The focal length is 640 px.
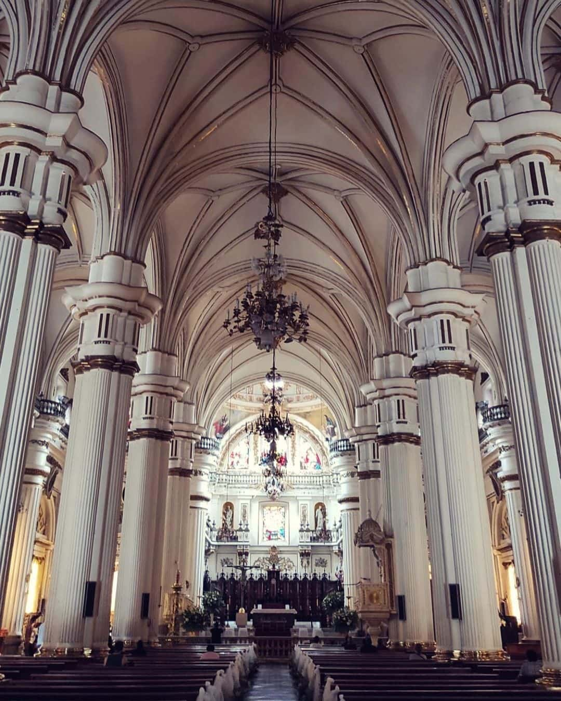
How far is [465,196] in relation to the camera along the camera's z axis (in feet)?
41.7

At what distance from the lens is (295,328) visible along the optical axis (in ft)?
36.5

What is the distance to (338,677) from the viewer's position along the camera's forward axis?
6344mm

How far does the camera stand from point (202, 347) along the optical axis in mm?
22078

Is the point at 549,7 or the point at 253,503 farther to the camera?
the point at 253,503

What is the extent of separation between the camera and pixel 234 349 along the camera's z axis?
85.8 ft

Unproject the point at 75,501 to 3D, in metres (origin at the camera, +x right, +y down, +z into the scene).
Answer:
(-3.37, 2.48, 10.56)

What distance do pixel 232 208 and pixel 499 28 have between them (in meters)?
9.76

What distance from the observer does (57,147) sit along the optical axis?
25.1 feet

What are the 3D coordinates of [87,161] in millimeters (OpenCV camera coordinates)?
(-2424, -2371, 8055)

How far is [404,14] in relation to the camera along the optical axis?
10516mm

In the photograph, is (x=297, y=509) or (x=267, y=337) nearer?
(x=267, y=337)

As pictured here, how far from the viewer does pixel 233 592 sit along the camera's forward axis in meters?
30.7

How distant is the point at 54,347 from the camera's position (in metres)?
19.4

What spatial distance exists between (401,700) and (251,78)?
1200 cm

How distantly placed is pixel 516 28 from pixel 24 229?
6783mm

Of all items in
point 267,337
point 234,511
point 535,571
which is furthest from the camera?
point 234,511

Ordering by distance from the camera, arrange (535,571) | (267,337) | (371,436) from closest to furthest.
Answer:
(535,571), (267,337), (371,436)

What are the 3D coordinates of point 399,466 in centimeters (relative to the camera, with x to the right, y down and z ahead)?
(284, 276, 1537)

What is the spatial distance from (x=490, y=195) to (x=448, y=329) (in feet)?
13.9

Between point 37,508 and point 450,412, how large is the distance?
42.4 ft

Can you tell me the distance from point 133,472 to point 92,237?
6.10 metres

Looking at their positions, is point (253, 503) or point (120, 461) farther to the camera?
point (253, 503)
